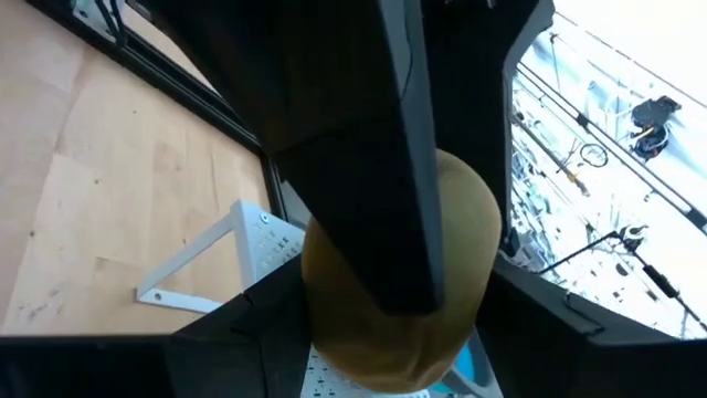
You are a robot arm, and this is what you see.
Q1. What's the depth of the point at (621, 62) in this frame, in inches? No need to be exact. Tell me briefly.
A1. The camera is 125 in from the point at (621, 62).

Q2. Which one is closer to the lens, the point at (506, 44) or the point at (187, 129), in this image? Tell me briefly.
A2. the point at (506, 44)

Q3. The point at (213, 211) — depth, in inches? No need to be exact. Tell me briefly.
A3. It's roughly 18 in from the lens.

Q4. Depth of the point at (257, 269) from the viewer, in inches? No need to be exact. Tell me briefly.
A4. About 10 in.

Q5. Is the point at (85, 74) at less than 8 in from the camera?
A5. No

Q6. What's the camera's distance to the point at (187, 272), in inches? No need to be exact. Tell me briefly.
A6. Maybe 15 in.

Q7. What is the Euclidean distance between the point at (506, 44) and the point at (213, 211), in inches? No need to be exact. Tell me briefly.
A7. That's roughly 17 in.

